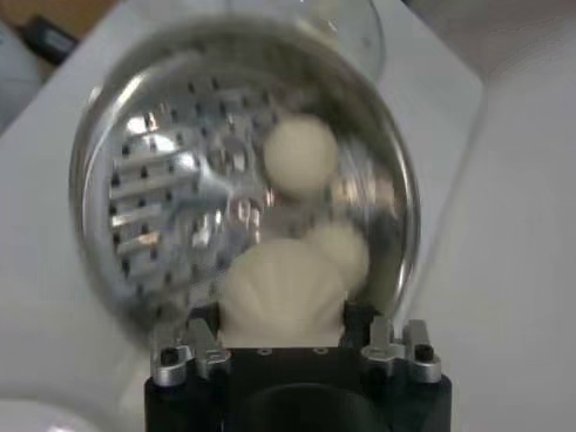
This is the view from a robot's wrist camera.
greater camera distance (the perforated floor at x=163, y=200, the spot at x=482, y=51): spot at x=482, y=51
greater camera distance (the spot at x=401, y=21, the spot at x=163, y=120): spot at x=401, y=21
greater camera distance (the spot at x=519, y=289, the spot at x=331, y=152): spot at x=519, y=289
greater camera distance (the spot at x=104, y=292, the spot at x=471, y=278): spot at x=471, y=278
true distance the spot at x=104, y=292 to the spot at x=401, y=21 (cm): 69.8
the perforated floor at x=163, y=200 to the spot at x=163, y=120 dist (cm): 7.4
